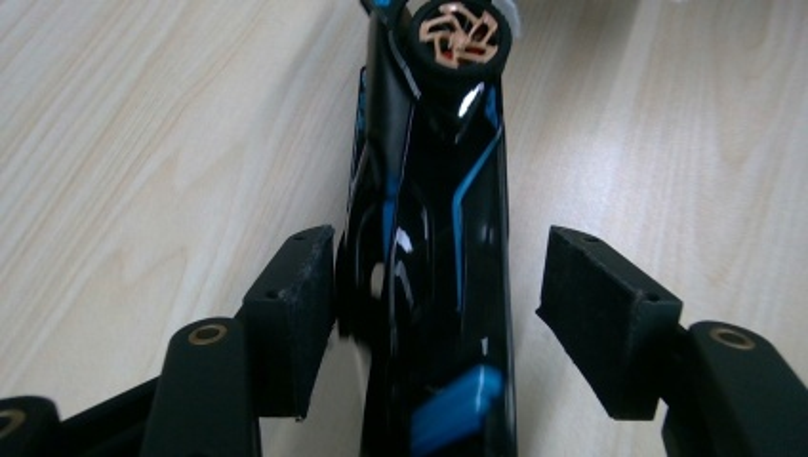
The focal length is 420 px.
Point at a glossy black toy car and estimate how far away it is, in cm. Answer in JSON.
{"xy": [422, 252], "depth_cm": 7.9}
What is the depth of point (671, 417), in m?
0.066
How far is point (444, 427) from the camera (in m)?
0.073
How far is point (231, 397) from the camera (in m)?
0.052
